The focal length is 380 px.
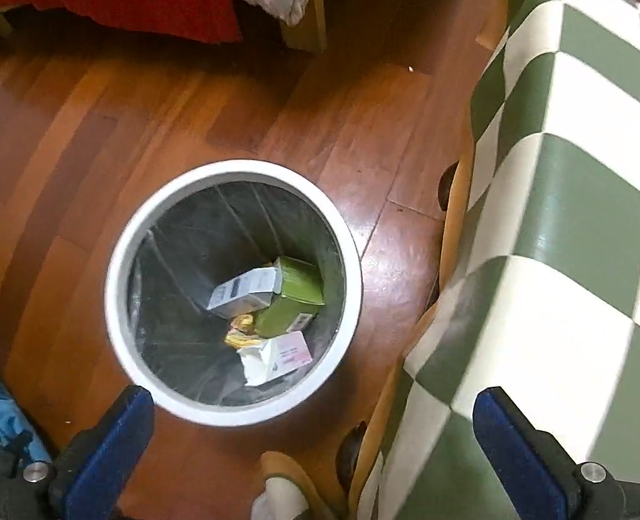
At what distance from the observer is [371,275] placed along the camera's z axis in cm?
60.9

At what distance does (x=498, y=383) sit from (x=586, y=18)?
0.904ft

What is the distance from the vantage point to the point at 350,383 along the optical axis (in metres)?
0.567

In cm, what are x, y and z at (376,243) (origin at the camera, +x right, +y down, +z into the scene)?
(9.2, -2.7, 62.1)

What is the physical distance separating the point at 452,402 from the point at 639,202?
0.154m

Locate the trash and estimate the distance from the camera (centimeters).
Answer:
(267, 311), 48.6 centimeters

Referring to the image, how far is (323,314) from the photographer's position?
1.582 feet

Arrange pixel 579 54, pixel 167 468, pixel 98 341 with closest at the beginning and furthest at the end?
pixel 579 54 < pixel 167 468 < pixel 98 341

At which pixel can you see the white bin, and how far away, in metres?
[117,255], 0.354 metres

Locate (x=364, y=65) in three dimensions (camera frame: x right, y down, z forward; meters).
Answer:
(0.091, -0.400, 0.715)

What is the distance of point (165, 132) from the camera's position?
71.8 cm

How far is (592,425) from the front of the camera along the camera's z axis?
13.2cm

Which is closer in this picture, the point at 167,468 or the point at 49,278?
the point at 167,468

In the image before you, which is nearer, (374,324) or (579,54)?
(579,54)

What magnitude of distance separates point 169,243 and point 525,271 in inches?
14.34

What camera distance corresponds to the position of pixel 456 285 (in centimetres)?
26.4

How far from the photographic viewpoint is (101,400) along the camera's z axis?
58.7cm

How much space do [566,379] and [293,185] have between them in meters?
0.275

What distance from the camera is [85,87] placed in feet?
2.596
